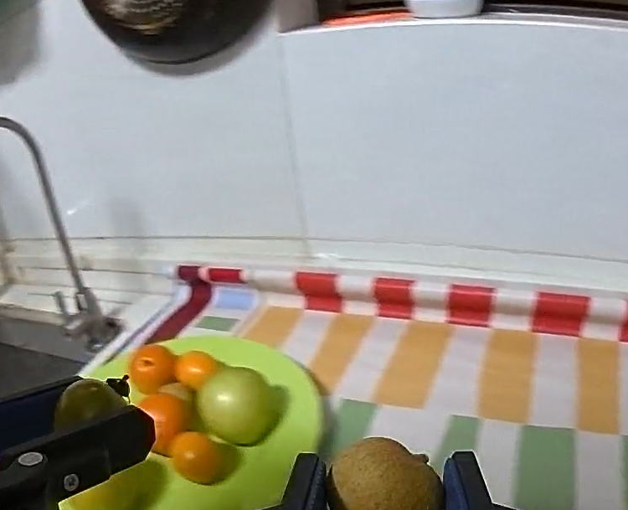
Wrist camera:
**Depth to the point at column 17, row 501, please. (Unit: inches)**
3.8 in

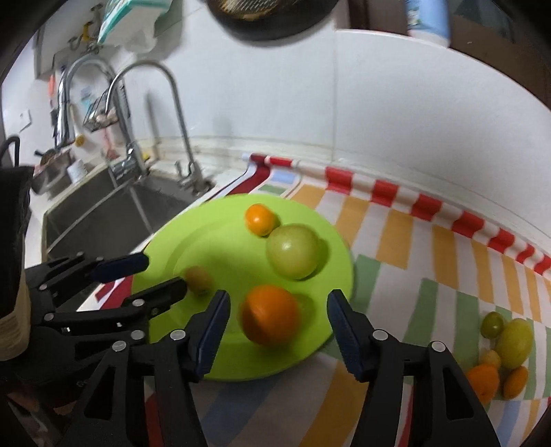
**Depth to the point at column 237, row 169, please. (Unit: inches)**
15.5 in

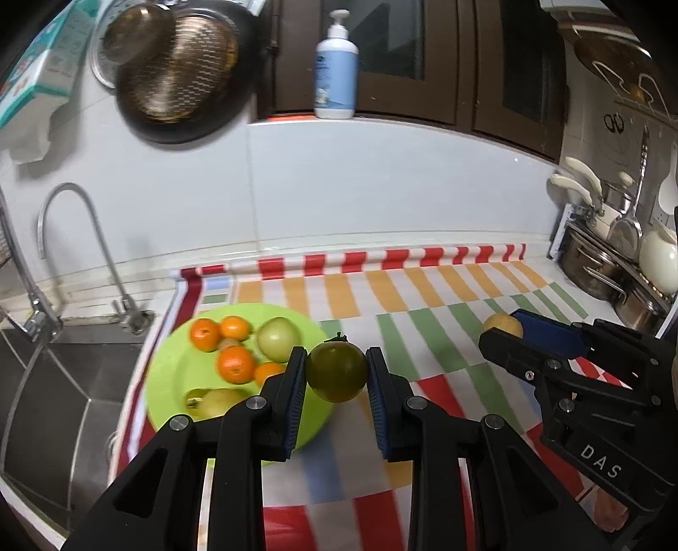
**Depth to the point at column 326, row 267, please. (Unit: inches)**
16.9 in

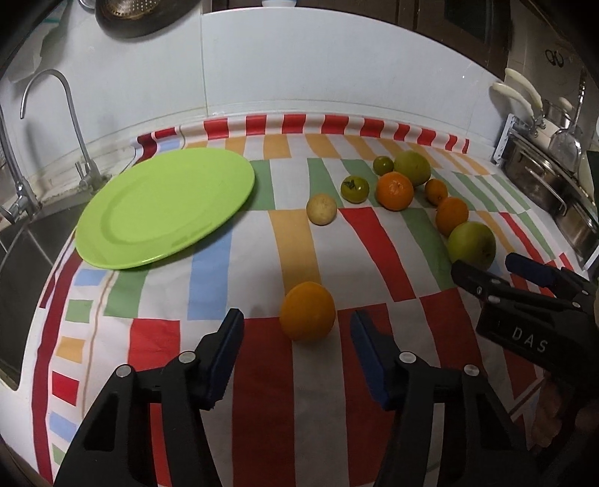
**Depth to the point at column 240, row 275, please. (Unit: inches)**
6.6 in

